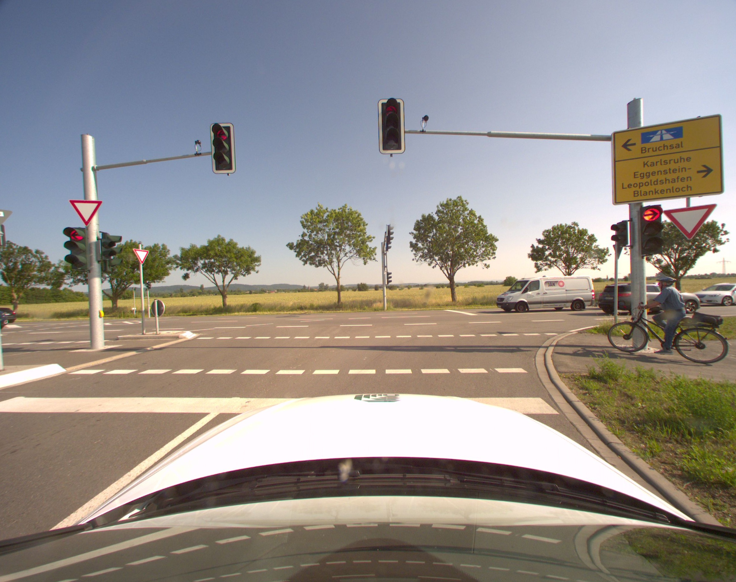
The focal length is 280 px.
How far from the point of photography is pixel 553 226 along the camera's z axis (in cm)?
3475

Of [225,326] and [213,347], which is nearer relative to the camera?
[213,347]

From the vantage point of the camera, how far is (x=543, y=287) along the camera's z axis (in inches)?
697

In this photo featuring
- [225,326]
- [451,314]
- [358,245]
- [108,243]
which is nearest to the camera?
[108,243]

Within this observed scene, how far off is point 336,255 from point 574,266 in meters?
29.1

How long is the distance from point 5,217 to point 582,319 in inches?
729

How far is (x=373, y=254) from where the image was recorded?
35.2 m

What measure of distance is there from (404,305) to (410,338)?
24650 millimetres

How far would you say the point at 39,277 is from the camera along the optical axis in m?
35.7

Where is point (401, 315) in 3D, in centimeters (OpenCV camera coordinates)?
(187, 169, 1838)

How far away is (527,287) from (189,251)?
34059 millimetres

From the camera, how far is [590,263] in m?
33.2

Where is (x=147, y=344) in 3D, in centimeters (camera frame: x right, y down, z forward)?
(-696, 167, 850)

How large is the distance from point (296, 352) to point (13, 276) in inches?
2091

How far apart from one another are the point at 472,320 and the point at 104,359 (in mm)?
13532

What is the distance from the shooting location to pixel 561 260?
36676mm

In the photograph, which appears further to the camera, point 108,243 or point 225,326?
point 225,326

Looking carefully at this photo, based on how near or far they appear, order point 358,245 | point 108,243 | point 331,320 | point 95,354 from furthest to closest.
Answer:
point 358,245
point 331,320
point 108,243
point 95,354

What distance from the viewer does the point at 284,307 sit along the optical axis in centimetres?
3342

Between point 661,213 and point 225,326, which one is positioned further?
point 225,326

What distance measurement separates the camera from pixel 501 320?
43.8 ft

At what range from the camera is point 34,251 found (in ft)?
121

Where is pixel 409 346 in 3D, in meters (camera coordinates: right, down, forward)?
(0.98, 1.53, 7.51)
